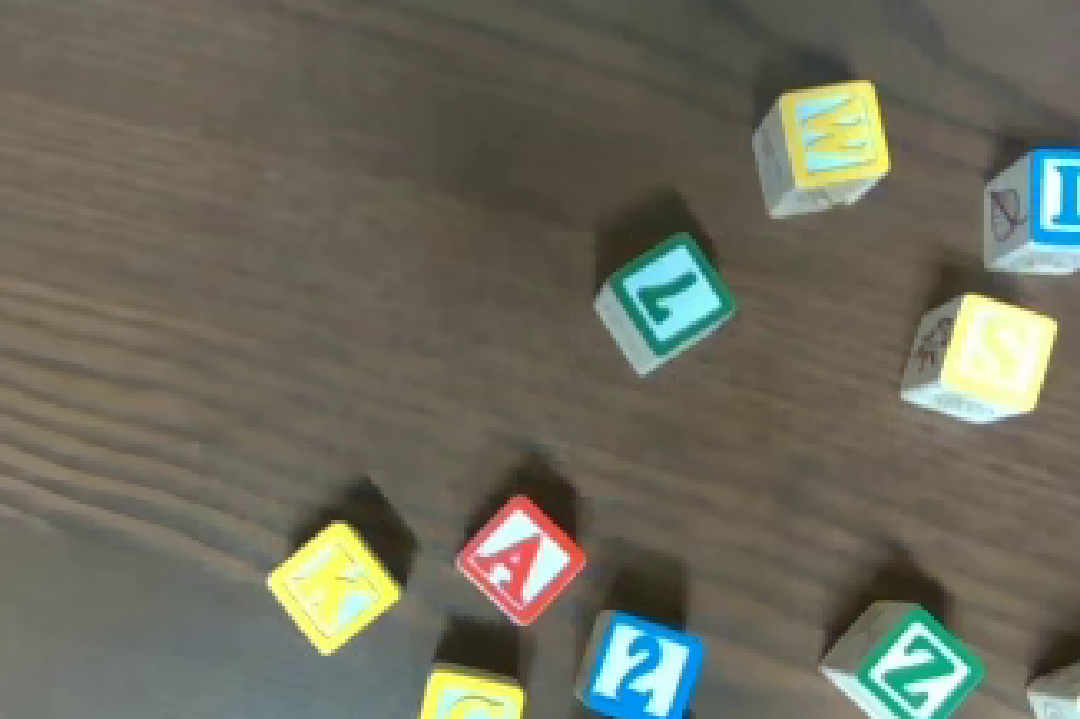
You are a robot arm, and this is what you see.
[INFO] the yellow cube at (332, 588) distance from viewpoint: 327 millimeters
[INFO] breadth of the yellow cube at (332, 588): 31 millimeters
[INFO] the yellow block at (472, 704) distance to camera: 324 millimeters
